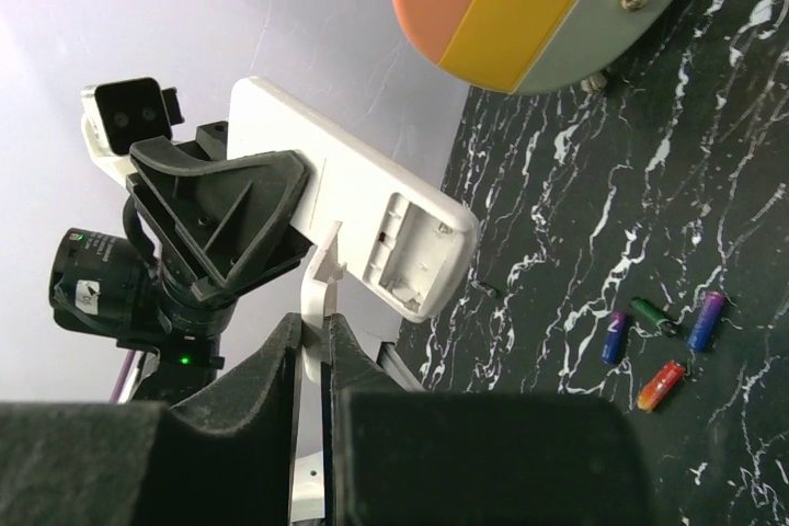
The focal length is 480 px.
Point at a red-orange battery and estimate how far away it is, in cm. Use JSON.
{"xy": [654, 391], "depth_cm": 34.7}
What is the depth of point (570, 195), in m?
0.484
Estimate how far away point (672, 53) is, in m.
0.401
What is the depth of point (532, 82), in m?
0.438
